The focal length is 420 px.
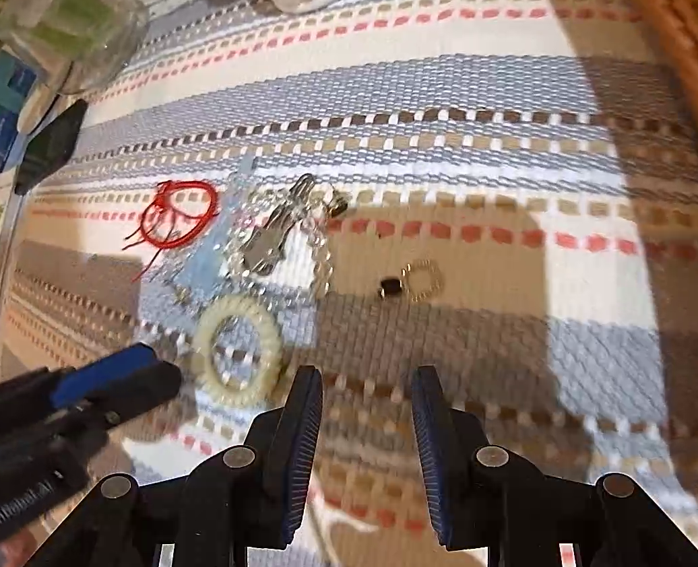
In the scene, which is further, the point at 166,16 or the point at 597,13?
the point at 166,16

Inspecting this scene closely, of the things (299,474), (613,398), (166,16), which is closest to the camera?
(299,474)

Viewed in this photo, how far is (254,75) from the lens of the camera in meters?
0.238

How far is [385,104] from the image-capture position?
192 millimetres

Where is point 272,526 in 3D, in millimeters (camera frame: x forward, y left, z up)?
(69, 15, -46)

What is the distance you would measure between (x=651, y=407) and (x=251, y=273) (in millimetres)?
188

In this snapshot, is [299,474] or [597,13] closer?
[299,474]

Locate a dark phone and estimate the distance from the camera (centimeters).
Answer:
(51,146), 36.2 centimeters

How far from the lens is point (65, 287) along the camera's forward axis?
293mm

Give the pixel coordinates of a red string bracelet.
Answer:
(180, 213)

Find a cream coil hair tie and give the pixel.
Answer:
(237, 351)

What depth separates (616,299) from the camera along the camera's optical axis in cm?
13.2

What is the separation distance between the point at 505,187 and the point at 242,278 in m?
0.133

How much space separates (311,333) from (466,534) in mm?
126

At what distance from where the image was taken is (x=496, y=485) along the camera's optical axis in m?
0.071

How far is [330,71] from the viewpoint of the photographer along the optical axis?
0.692ft

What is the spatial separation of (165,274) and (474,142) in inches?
7.35

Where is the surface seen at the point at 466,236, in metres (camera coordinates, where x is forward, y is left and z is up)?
(0.162, -0.047, 0.019)

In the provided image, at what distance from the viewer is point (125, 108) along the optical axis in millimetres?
307

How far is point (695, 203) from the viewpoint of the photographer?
121 mm
